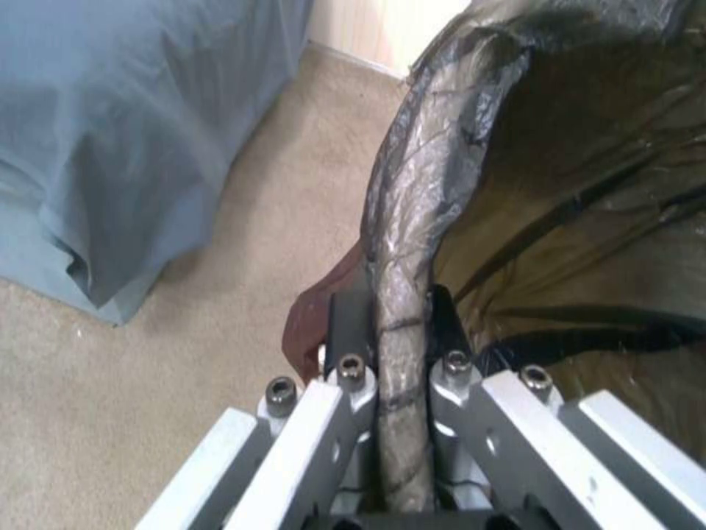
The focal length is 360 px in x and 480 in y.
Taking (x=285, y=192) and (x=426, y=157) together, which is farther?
(x=285, y=192)

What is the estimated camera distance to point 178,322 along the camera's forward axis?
477mm

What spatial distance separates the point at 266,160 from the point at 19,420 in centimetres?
44.9

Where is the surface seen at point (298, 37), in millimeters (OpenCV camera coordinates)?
(-96, -316, 648)

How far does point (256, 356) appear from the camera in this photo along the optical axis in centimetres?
47.9

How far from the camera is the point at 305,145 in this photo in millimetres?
728

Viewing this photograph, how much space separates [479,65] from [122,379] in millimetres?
465

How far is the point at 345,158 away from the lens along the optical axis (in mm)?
735

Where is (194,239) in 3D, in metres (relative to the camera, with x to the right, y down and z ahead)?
(-0.170, -0.025, 0.391)

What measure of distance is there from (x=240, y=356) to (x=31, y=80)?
0.305 metres

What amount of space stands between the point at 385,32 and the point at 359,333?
942mm

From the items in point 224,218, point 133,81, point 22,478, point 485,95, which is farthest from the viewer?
point 224,218

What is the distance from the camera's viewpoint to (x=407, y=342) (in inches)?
4.14

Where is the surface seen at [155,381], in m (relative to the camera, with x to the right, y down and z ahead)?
(-0.235, 0.100, 0.431)

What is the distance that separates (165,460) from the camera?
1.286 ft

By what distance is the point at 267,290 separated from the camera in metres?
0.534

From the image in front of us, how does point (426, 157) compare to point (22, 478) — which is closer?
point (426, 157)

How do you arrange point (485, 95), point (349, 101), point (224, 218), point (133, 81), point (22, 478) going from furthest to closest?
point (349, 101) > point (224, 218) > point (22, 478) > point (133, 81) > point (485, 95)

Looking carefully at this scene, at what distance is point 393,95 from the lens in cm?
91.4

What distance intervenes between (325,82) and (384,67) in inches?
7.68

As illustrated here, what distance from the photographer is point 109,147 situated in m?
0.272
